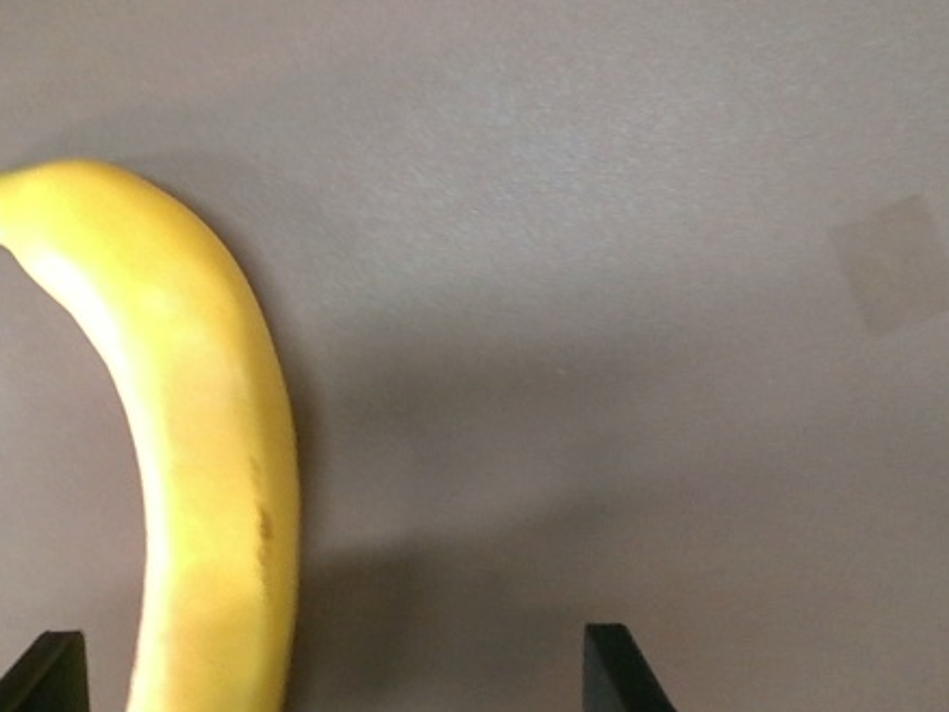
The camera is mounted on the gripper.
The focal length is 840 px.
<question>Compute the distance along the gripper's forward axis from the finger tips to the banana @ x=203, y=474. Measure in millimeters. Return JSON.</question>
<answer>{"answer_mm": 38}</answer>
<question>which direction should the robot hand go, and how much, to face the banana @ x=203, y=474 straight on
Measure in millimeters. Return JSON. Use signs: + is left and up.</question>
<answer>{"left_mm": 35, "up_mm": 24}</answer>
